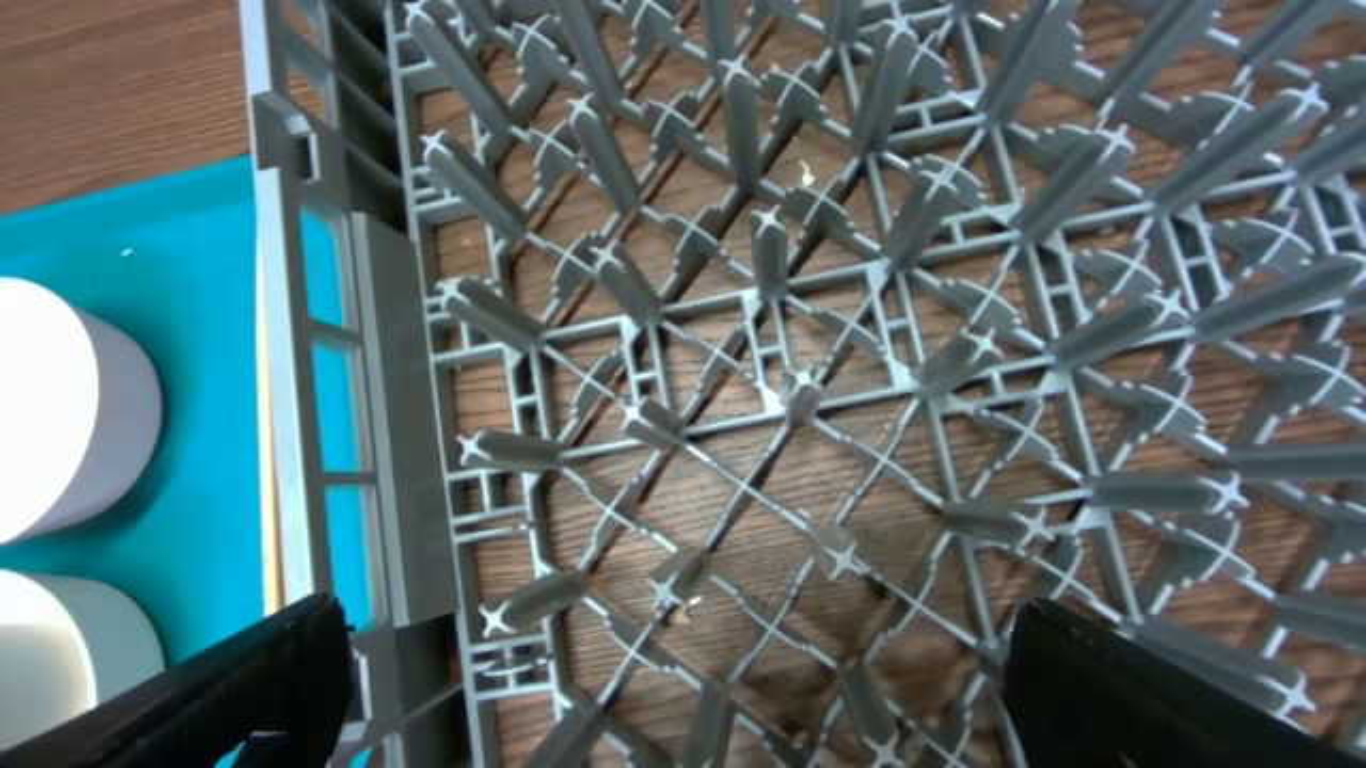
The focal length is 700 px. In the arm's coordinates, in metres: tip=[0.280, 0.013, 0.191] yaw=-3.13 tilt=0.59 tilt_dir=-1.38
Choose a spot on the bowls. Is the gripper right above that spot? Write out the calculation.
Bowls: at (65, 406)
Where the gripper would land: (733, 534)
Error right in the image: about -0.279 m
Error up in the image: about 0.050 m
Image right, in the arm's axes = (cos(yaw), sin(yaw)) = (cos(-3.13), sin(-3.13)) = (-1.000, -0.012)
Image up, in the arm's axes = (-sin(yaw), cos(yaw)) = (0.012, -1.000)
Move = error right * image right + error up * image up = -0.279 * (-1.000, -0.012) + 0.050 * (0.012, -1.000) = (0.280, -0.047) m
Target = tip + move = (0.280, 0.013) + (0.280, -0.047) = (0.560, -0.034) m
Distance to move = sqrt(0.280^2 + (-0.047)^2) = 0.284 m
Lined up (within 0.02 m)? 0.284 >= 0.02, so no
